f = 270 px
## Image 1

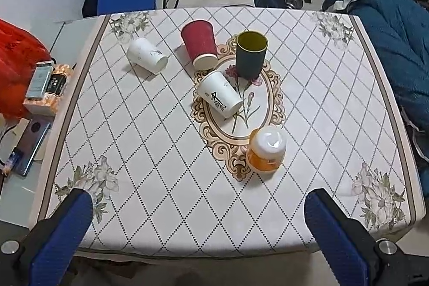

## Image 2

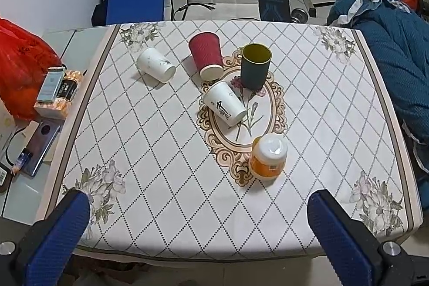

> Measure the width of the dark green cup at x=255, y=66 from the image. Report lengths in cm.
6.7 centimeters.
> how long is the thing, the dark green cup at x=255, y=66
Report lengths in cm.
12.4 centimeters.
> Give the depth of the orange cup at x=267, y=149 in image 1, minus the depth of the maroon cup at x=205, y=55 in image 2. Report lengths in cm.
-21.4 centimeters.
